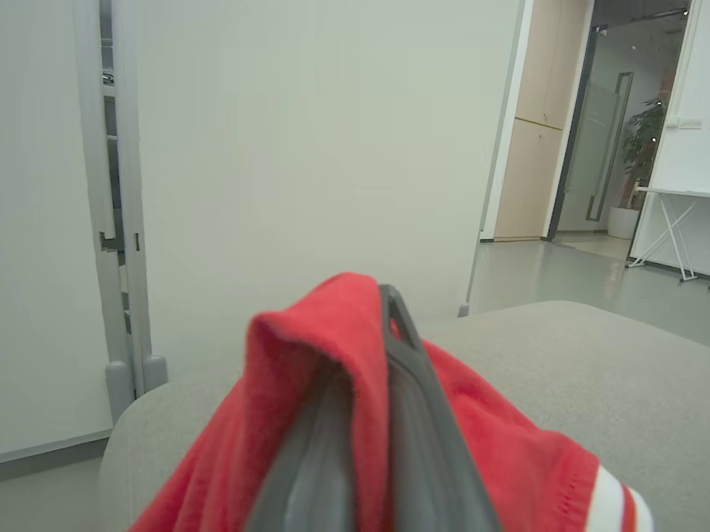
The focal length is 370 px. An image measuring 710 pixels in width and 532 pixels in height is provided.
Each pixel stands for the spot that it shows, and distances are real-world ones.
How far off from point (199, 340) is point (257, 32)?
25.46 inches

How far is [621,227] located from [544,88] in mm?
2064

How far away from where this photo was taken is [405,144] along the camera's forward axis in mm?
941

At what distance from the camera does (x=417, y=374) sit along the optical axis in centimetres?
7.4

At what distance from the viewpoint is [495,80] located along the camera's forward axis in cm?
103.8

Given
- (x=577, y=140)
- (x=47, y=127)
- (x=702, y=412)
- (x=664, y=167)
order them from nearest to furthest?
(x=702, y=412), (x=47, y=127), (x=664, y=167), (x=577, y=140)

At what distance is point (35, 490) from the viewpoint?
68.1 cm

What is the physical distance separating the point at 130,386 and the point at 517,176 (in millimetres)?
3710

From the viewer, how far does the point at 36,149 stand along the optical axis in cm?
58.6

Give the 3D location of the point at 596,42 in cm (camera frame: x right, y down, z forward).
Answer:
(243.1, -225.5, 352.3)

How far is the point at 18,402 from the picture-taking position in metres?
0.664

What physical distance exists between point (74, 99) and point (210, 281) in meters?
0.396

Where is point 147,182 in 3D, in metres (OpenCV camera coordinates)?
(-0.388, -0.157, 0.679)

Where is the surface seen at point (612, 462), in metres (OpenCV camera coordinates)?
(0.299, 0.229, 0.409)

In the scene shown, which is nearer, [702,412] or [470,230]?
[702,412]

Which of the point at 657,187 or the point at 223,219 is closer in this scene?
the point at 223,219

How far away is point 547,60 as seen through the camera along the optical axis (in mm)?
3400

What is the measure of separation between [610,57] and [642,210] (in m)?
1.887

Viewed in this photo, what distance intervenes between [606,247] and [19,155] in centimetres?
452.5

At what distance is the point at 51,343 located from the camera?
0.668 metres

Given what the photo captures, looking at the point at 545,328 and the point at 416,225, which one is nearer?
the point at 545,328

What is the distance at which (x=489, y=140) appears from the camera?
1.089 meters

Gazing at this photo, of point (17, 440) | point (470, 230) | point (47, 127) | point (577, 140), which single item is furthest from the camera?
point (577, 140)
